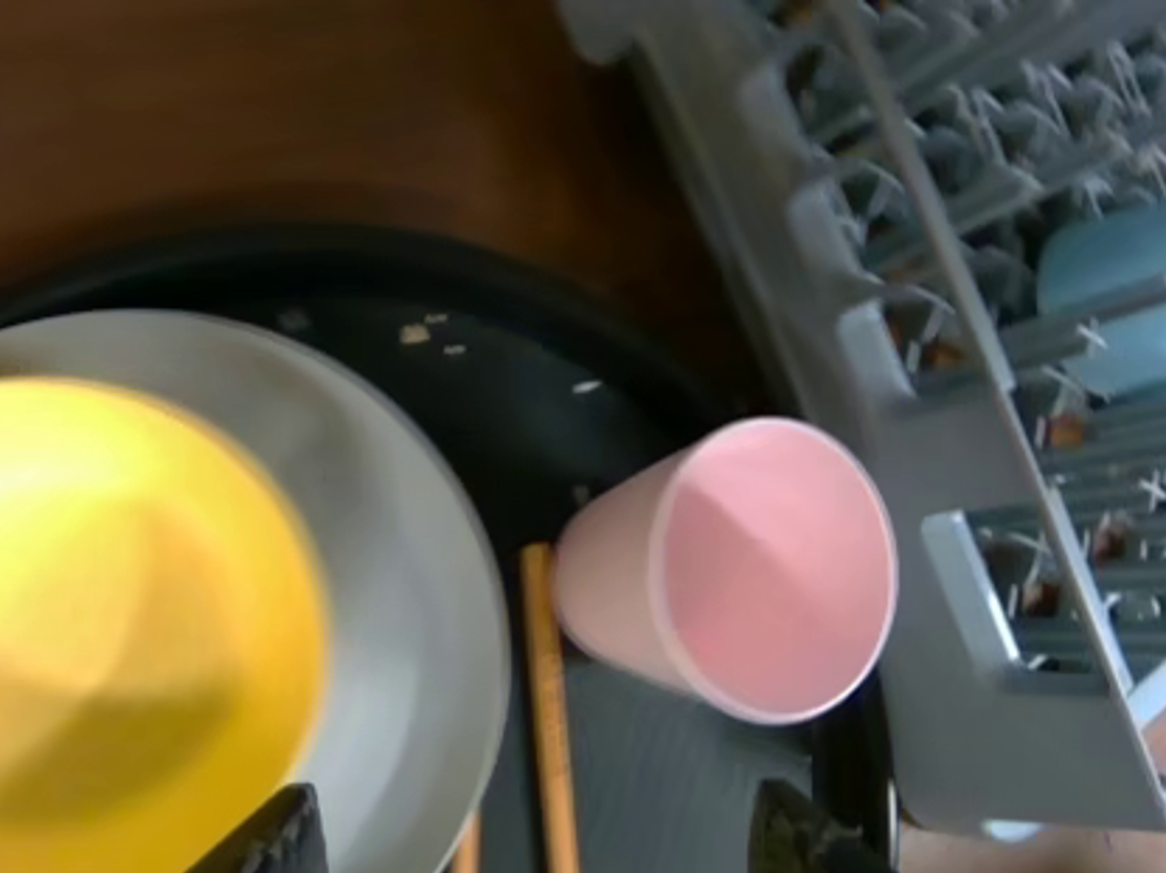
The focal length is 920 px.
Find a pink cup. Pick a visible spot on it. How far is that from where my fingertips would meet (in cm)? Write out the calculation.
Where the fingertips would meet: pixel (534, 830), depth ~ 9.5 cm
Pink cup: pixel (726, 560), depth ~ 27.4 cm
Forward = object depth - fingertip depth = 27.4 - 9.5 = 17.9 cm
Right of the fingertips ~ 5.6 cm
Down from the fingertips ~ -1.8 cm
Straight-line distance = sqrt(forward**2 + right**2 + down**2) = sqrt(17.9**2 + 5.6**2 + (-1.8)**2) = 18.8 cm
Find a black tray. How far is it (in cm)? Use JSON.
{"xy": [538, 391], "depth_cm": 30.4}
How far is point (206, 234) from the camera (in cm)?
25.7
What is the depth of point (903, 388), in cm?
28.6
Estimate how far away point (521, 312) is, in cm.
29.8
